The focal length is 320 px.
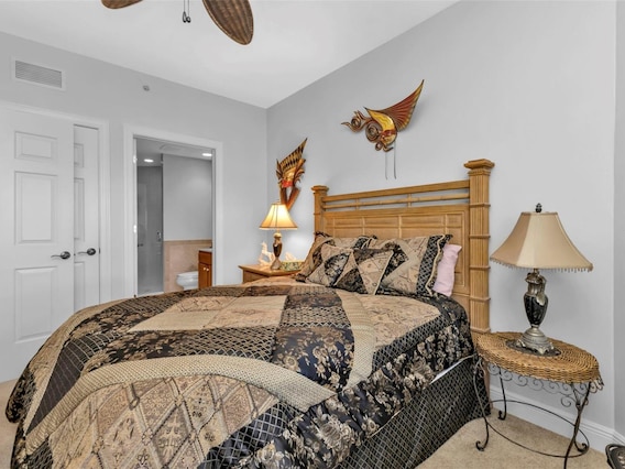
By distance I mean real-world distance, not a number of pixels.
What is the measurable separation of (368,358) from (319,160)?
246 centimetres

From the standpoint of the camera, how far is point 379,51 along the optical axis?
283cm

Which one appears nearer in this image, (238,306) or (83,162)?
(238,306)

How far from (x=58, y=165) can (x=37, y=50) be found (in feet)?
3.22

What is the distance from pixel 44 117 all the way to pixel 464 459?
12.6 ft

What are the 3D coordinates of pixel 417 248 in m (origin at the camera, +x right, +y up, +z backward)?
(0.70, -0.09, -2.17)

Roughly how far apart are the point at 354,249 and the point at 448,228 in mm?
675

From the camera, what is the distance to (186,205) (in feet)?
19.4

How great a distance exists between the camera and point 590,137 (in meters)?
1.72

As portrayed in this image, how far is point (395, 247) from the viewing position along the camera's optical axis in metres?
2.24

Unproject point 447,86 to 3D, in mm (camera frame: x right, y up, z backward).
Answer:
(979, 1074, -2351)

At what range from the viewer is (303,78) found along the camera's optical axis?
342cm

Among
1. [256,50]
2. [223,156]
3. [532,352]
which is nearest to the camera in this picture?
[532,352]

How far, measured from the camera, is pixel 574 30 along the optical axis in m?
1.77

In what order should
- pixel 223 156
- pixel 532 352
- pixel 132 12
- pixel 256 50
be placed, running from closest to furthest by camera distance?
pixel 532 352 → pixel 132 12 → pixel 256 50 → pixel 223 156

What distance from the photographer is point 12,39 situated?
267 centimetres

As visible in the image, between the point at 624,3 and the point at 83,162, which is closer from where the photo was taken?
the point at 624,3

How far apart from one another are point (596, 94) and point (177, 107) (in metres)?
3.53

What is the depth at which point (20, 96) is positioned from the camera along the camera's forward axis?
2705 mm

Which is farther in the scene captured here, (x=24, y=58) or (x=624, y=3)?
(x=24, y=58)

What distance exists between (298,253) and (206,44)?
7.28 ft

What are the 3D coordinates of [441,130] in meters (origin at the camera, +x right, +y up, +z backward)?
(0.95, 0.77, -2.38)

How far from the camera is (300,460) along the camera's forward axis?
106 centimetres
